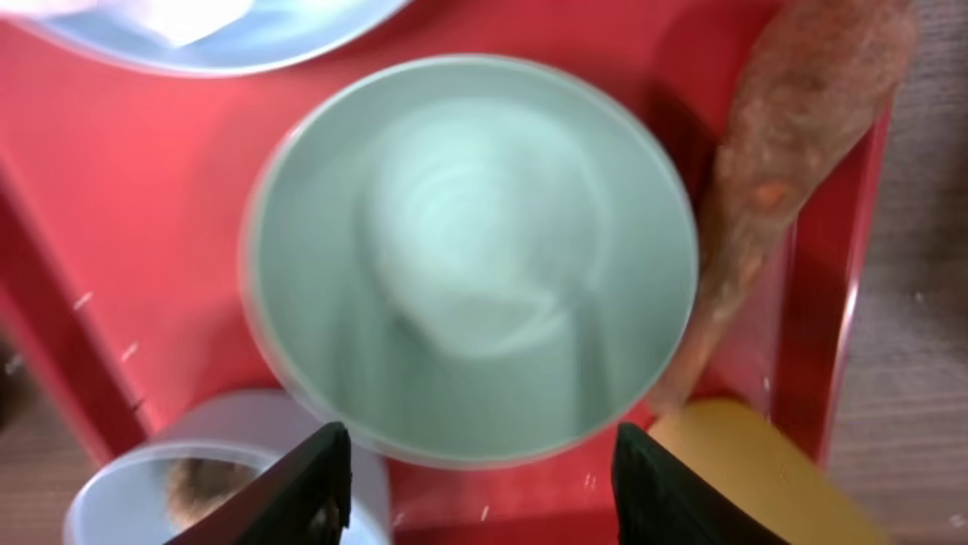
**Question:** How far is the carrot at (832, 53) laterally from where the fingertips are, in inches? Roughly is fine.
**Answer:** The TCP must translate sideways to align with the carrot at (832, 53), by 3 in right.

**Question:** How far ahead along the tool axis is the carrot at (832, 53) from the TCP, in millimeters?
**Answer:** Ignoring sideways offset, the carrot at (832, 53) is ahead of the fingertips along the gripper's pointing direction by 59 mm.

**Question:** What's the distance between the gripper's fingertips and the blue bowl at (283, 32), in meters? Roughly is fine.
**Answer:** Measured from the fingertips, the blue bowl at (283, 32) is 0.13 m away.

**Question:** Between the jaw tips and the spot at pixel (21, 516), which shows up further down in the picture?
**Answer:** The spot at pixel (21, 516) is further down in the picture.

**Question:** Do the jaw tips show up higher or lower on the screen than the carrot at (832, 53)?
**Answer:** The jaw tips are lower in the picture.

